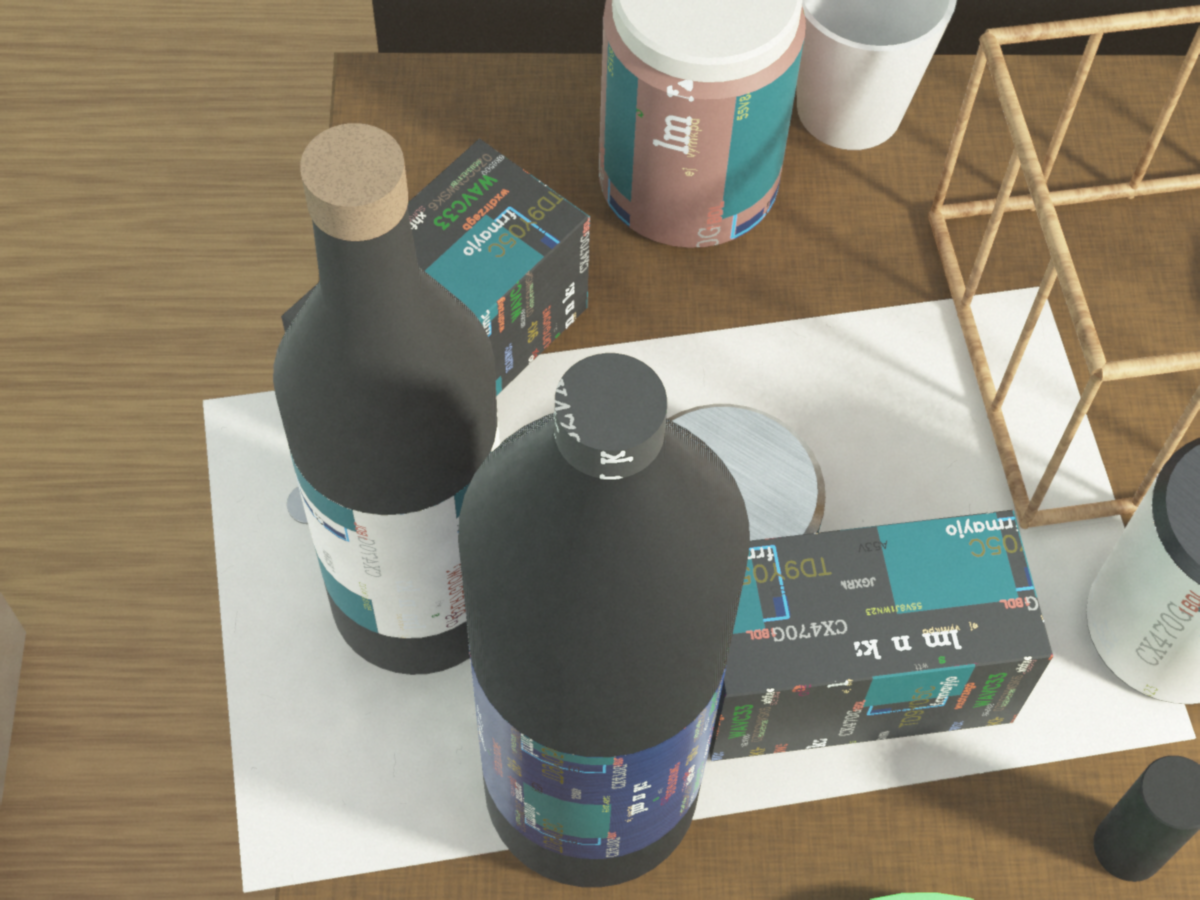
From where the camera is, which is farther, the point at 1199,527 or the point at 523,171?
the point at 523,171

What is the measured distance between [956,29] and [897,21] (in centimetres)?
39.2

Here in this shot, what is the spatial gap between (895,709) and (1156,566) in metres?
0.116

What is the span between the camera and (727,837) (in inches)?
29.96

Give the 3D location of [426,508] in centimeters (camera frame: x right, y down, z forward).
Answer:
(-6.1, 2.1, 66.0)

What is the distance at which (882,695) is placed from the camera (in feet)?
2.404

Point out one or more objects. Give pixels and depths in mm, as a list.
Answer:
- bottle (383,410): 613 mm

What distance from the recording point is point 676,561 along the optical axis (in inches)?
20.95

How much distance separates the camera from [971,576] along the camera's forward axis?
0.736 m

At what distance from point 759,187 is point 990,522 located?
0.210 m

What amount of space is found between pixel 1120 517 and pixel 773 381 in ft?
0.543

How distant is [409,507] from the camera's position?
656mm

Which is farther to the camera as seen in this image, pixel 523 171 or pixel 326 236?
pixel 523 171

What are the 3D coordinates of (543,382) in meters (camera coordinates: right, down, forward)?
(-0.026, -0.031, 0.860)

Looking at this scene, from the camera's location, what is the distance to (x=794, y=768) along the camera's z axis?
774 millimetres

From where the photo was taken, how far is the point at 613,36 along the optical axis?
808 millimetres

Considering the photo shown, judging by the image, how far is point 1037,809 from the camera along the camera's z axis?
2.523ft
